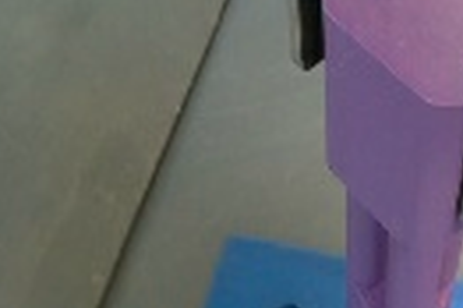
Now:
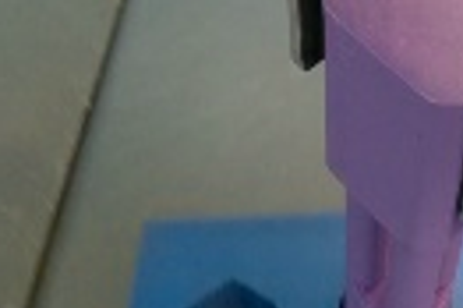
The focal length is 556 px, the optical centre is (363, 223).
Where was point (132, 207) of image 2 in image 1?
[214, 208]
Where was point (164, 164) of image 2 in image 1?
[245, 176]
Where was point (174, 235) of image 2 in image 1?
[248, 251]
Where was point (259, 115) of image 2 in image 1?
hidden
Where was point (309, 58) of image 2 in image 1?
on the gripper
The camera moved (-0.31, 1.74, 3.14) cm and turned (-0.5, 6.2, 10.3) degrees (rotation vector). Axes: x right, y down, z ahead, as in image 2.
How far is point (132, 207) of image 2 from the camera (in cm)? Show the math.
Match in image 1: (214, 208)
Lens distortion: small
Corrected for the turn = (214, 208) rotated by (0.5, -6.2, -10.3) degrees = (147, 236)
Parallax in y = 236 - 207 = 29 px
Pixels from centre = 236 - 223 = 13 px
Depth = (focal length * move down - pixels from centre * move ahead) / parallax = (556 * 1.74 - 13 * 3.14) / 29 = (967.44 - 40.82) / 29 = 926.62 / 29 = 32.0 cm
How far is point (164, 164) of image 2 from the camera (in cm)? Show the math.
Match in image 1: (245, 176)
Lens distortion: small, but non-square pixels can throw off triangulation
Estimated depth: about 32.5 cm
